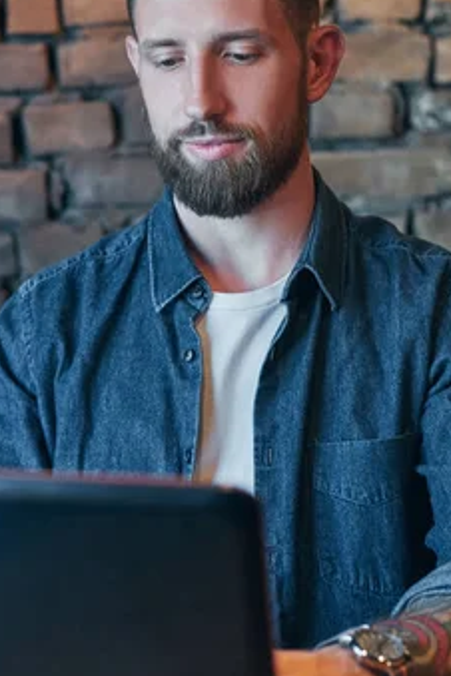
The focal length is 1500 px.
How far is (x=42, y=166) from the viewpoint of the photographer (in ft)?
9.15

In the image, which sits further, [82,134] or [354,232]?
[82,134]

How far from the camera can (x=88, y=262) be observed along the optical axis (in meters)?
1.68

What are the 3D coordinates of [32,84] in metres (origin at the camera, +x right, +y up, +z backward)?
(-0.36, 0.47, -2.76)

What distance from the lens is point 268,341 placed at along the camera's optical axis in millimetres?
1583

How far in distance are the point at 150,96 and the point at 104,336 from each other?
26 centimetres

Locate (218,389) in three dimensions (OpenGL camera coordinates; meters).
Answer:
(-0.01, -0.05, -1.57)

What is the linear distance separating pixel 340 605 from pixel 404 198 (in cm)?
152

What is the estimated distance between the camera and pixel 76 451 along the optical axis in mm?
1594

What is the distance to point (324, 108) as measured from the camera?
113 inches

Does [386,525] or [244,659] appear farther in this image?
[386,525]

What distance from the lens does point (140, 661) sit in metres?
0.77

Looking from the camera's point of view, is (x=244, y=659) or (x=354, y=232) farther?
(x=354, y=232)

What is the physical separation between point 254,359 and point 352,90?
1.42 m

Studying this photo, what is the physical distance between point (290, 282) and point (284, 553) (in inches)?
11.1

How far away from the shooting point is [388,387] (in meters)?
1.54

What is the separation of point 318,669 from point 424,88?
2031mm

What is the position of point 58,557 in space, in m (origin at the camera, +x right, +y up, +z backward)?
(-0.08, -0.11, -0.76)

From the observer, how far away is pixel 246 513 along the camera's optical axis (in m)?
0.74

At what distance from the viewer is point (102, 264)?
1673 mm

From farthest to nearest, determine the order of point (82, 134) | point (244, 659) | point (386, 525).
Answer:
point (82, 134), point (386, 525), point (244, 659)

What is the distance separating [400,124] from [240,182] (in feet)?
4.65

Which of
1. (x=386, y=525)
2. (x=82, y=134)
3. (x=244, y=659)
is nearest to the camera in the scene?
(x=244, y=659)
